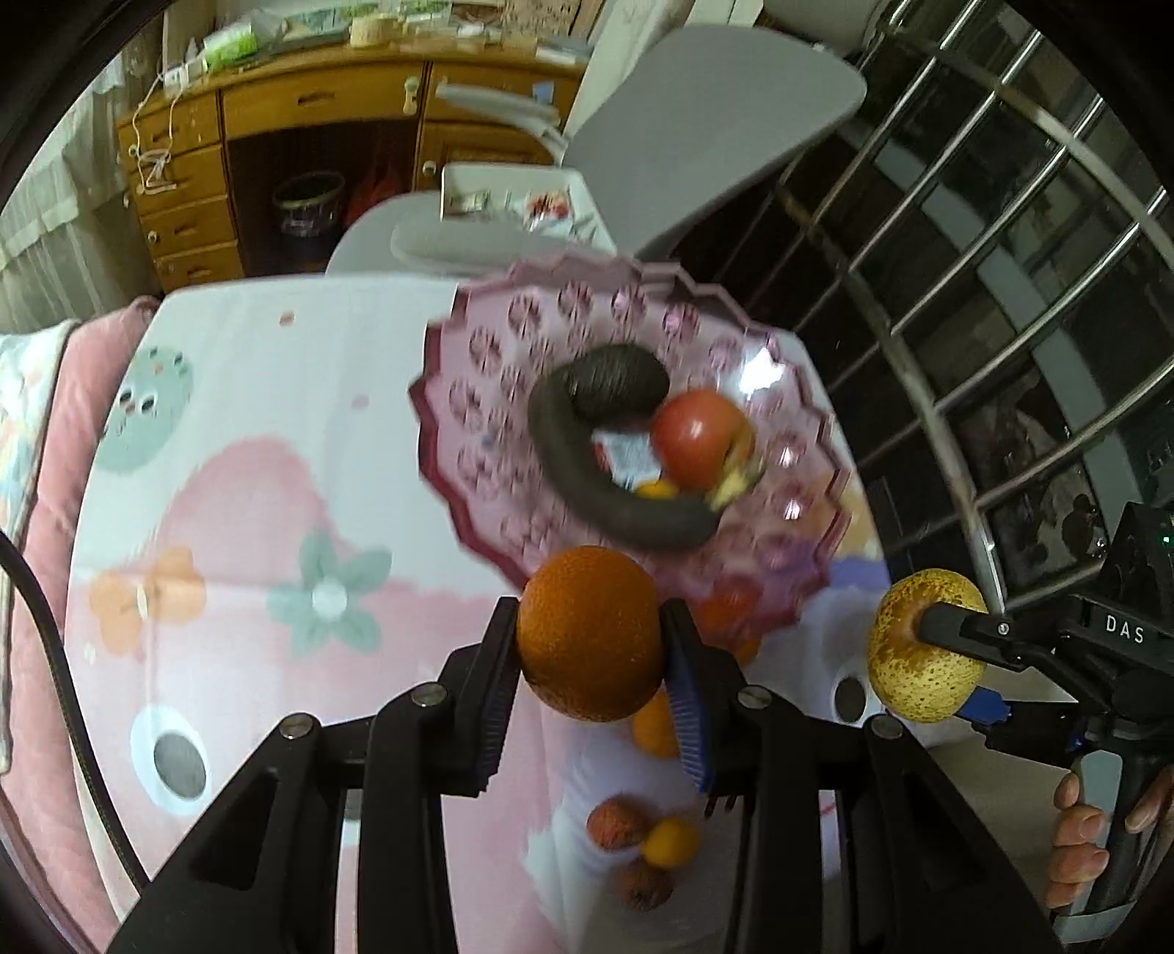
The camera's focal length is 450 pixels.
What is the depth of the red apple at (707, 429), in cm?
28.9
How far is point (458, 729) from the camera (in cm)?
7.1
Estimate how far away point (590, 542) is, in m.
0.260
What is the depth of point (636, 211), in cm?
48.8
